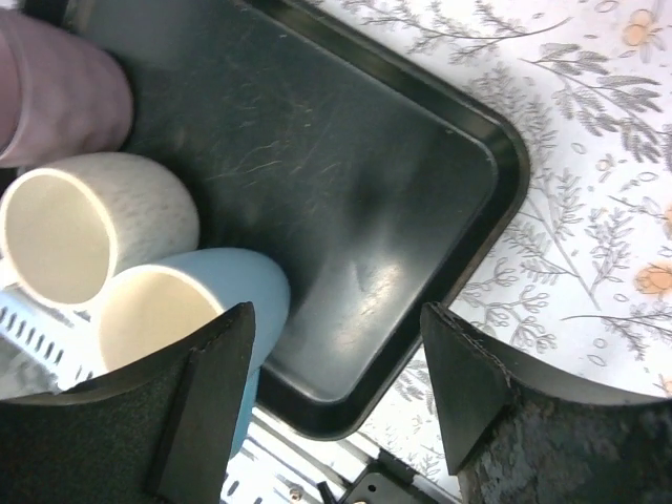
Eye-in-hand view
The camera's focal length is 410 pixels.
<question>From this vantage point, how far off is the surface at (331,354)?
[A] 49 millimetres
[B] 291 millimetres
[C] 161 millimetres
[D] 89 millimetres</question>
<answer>B</answer>
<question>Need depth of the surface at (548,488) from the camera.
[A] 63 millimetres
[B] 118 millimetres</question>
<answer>A</answer>
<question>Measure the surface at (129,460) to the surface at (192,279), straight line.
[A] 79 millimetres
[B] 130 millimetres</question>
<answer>B</answer>
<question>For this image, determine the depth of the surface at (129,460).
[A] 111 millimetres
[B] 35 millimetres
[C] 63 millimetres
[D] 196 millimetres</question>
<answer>C</answer>
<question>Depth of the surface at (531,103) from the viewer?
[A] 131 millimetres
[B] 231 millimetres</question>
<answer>B</answer>
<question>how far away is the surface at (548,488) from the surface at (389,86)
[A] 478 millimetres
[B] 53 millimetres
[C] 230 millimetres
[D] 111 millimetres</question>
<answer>C</answer>
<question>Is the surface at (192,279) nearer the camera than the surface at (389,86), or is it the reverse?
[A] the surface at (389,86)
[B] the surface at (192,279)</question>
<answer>B</answer>
